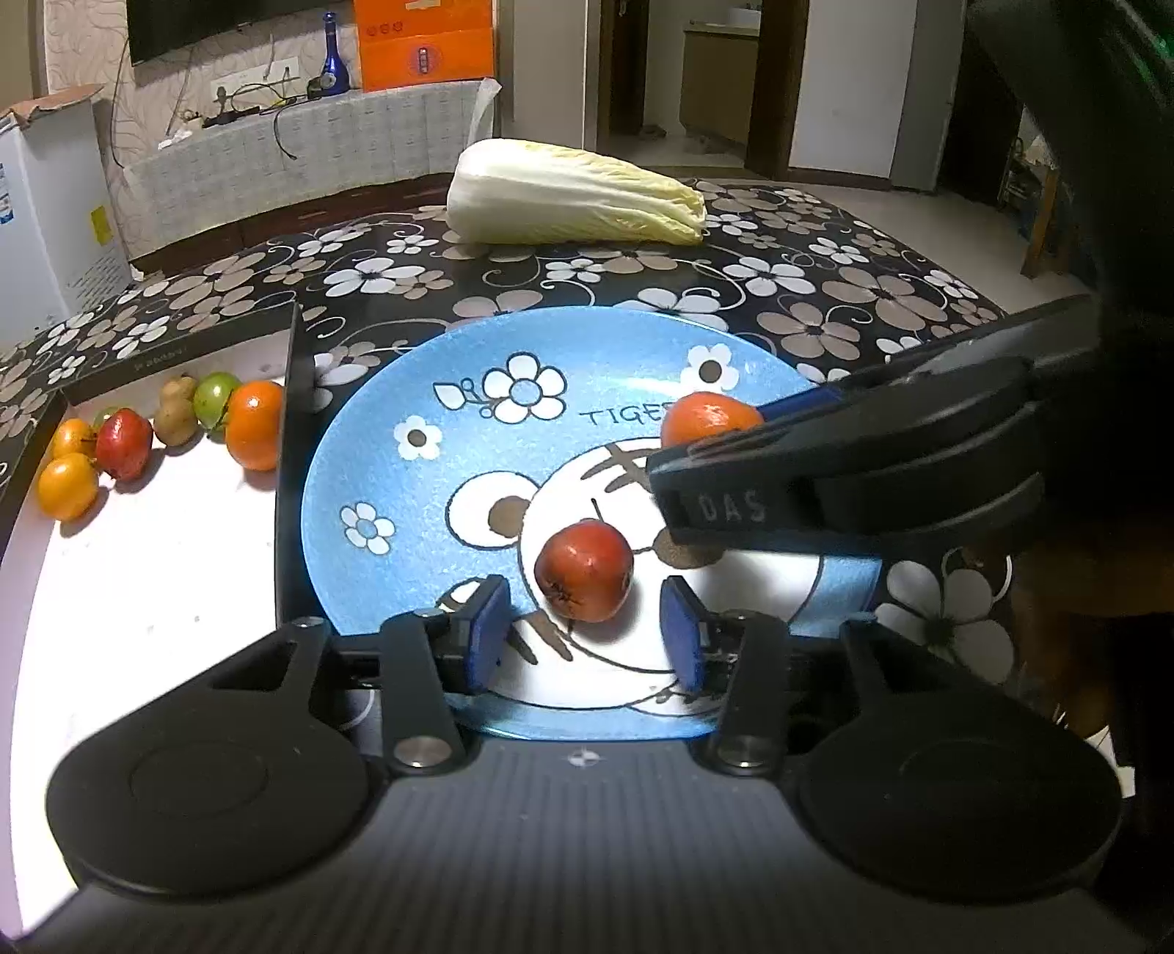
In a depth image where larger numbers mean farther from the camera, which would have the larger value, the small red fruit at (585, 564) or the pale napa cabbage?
The pale napa cabbage.
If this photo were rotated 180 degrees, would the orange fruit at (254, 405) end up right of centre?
Yes.
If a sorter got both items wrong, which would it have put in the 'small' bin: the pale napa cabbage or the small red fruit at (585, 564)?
The pale napa cabbage.
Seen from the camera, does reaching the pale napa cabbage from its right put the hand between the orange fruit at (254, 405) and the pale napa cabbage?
No.
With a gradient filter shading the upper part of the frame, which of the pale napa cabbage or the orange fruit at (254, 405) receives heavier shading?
The pale napa cabbage.
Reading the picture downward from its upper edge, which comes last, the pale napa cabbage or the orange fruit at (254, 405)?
The orange fruit.
